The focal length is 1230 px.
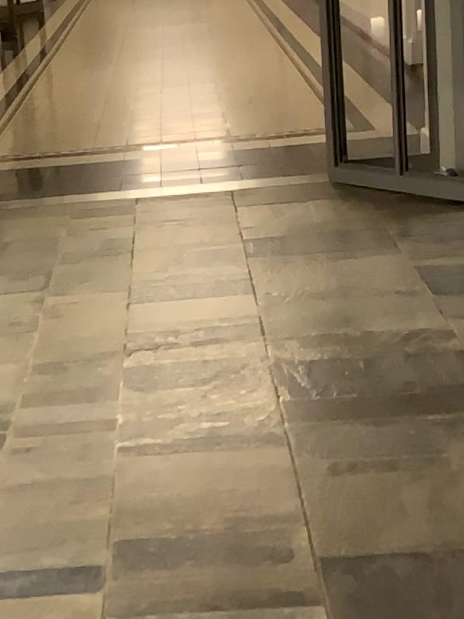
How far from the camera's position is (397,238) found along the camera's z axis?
489 cm

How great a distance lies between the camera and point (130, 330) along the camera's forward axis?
413 centimetres

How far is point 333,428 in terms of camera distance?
3.36 meters

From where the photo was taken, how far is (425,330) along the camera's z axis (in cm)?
398

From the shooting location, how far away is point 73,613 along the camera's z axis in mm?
2619

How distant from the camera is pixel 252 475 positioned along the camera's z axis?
3.14 metres

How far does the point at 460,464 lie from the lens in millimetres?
3136

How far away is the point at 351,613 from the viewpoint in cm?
257

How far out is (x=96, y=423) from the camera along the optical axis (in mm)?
3484
